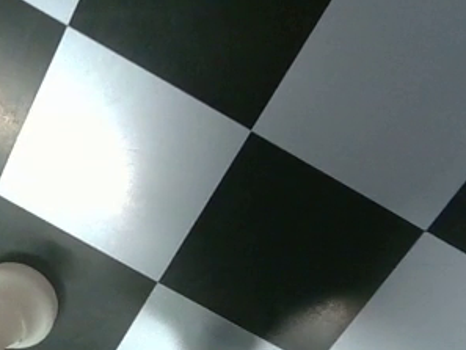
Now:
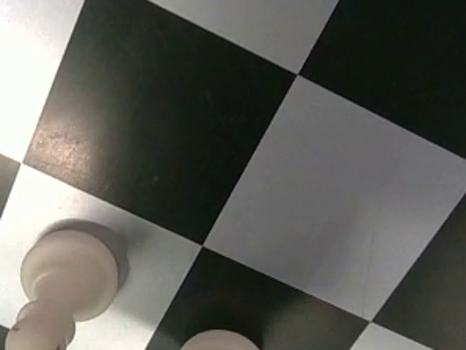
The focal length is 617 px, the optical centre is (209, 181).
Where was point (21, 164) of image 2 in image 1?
[157, 282]
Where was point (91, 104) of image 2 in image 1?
[229, 238]
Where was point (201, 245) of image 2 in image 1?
out of view
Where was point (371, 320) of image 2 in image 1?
out of view
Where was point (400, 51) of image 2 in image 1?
out of view
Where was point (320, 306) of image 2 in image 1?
out of view
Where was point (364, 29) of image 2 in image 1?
out of view
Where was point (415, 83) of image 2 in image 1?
out of view
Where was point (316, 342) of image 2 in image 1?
out of view
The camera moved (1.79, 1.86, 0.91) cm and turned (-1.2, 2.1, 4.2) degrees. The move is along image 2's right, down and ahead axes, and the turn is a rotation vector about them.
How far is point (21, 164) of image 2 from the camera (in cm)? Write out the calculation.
Match in image 1: (157, 282)
Lens distortion: small
With the camera's turn undone = (157, 282) rotated by (1.2, -2.1, -4.2) degrees = (141, 273)
Parallax in x = 141 − 21 = 120 px
Pixels from centre = 141 − 209 = -68 px
Depth = (focal length × move right − pixels from centre × move ahead) ÷ parallax = (617 × 1.79 − (-68) × 0.91) ÷ 120 = (1104.43 − (-61.88)) ÷ 120 = 1166.31 ÷ 120 = 9.7 cm
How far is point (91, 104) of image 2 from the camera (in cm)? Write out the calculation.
Match in image 1: (229, 238)
Lens distortion: small
With the camera's turn undone = (229, 238) rotated by (1.2, -2.1, -4.2) degrees = (210, 224)
Parallax in y = 224 − 104 = 120 px
Pixels from centre = 224 − 181 = 43 px
Depth = (focal length × move down − pixels from centre × move ahead) ÷ parallax = (617 × 1.86 − 43 × 0.91) ÷ 120 = (1147.62 − 39.13) ÷ 120 = 1108.49 ÷ 120 = 9.2 cm
